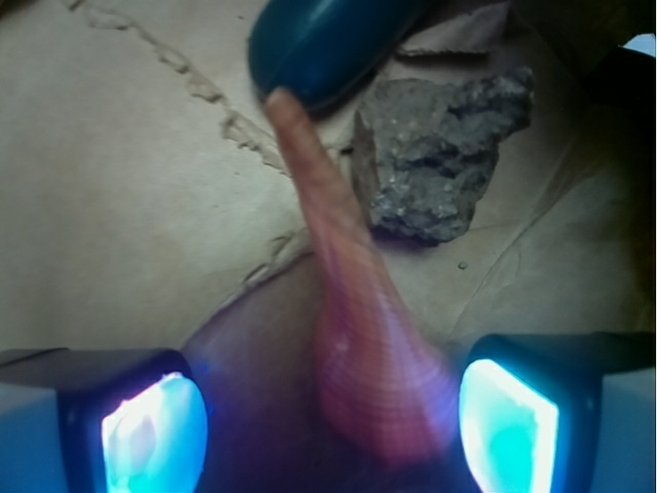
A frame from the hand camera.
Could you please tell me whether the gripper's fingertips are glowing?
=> Yes, both fingertips are glowing brightly.
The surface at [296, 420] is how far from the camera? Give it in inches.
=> 3.3
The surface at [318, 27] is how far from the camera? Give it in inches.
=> 2.6
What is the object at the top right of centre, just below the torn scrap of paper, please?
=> A rough grey rock.
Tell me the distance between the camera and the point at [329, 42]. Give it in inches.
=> 2.6
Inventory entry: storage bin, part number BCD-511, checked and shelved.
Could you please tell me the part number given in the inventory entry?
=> BCD-511
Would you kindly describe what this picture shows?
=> A gripper with two glowing fingertips is over a pinkish, tapering shell-like object, with a grey rock and a smooth dark teal object nearby on creased, torn brown paper or cardboard.
